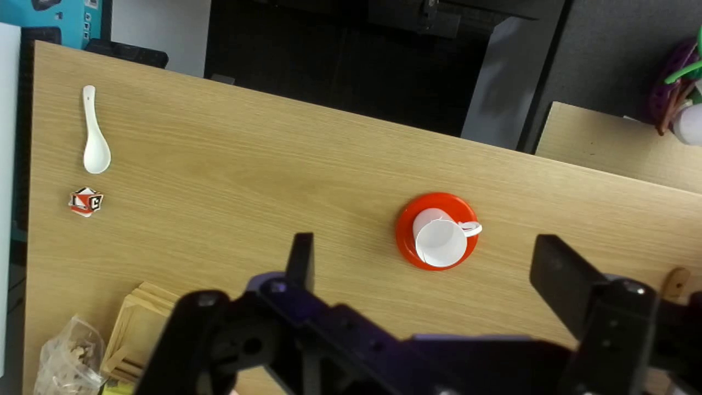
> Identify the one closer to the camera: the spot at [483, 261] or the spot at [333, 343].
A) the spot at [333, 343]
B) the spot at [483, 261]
A
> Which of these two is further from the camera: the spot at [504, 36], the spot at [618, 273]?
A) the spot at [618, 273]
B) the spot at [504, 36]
B
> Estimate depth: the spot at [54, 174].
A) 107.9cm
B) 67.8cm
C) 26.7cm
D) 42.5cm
B
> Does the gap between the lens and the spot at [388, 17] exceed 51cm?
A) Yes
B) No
A
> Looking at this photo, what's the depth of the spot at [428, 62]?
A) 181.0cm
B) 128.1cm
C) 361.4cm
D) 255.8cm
B
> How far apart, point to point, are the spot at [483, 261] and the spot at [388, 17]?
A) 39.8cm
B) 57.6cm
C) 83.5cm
C
